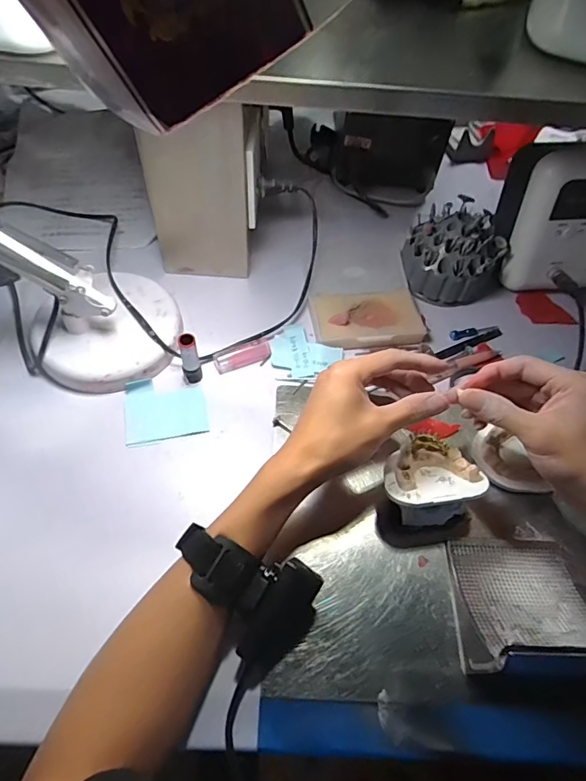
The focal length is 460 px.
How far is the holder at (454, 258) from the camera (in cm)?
53.1
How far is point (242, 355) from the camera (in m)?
0.477
